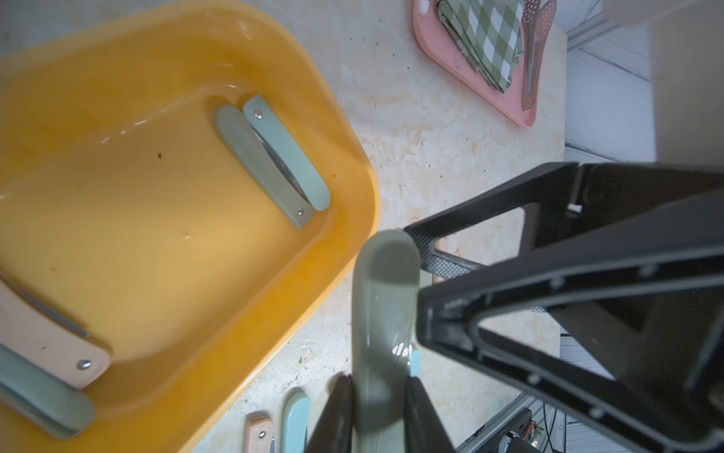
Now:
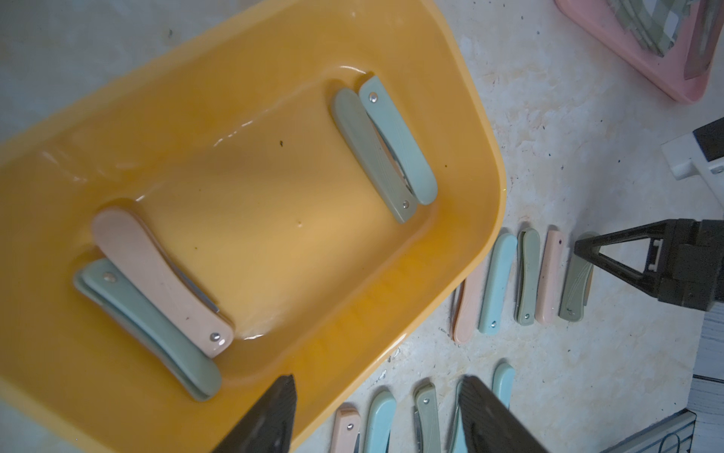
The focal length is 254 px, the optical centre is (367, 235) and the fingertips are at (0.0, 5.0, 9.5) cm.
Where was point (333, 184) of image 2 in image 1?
[223, 195]
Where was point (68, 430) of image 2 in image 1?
out of view
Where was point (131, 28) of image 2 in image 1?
out of view
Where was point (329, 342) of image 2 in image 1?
[226, 350]
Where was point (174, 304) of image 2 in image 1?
[23, 334]
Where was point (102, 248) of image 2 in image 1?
out of view
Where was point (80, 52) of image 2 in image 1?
out of view
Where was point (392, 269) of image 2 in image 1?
[292, 272]
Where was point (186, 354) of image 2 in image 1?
[43, 389]
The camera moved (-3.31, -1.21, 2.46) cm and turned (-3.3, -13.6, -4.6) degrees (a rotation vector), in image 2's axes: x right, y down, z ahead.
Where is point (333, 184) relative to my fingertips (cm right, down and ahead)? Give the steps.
Match in image 1: (223, 195)
Lens distortion: small
With the camera's turn undone = (223, 195) rotated by (3.3, 13.6, 4.6) degrees = (297, 176)
Disparity in x = 297 − 333 = -36 px
Pixels from centre = 297 − 367 = -70 px
Depth = (focal length × move right − pixels from centre × move ahead) / disparity = (254 × (-3.31) − (-70) × 2.46) / (-36) = (-840.74 − (-172.2)) / (-36) = -668.54 / (-36) = 18.6 cm
Right of the camera ≈ -2.6 cm
Down from the camera ≈ -3.5 cm
From the fingertips = (right, down, depth) − fingertips = (-2.6, -3.5, 18.6) − (0.0, 5.0, 9.5) = (-2.6, -8.5, 9.1) cm
Between the fingers? no
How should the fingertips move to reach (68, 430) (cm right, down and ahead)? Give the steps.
Match in image 1: out of view, so can't triangulate
Estimated depth ≈ 9.7 cm
Right of the camera ≈ -11.6 cm
Down from the camera ≈ 7.0 cm
From the fingertips = (right, down, depth) − fingertips = (-11.6, 7.0, 9.7) − (0.0, 5.0, 9.5) = (-11.6, 2.0, 0.2) cm
Between the fingers? no
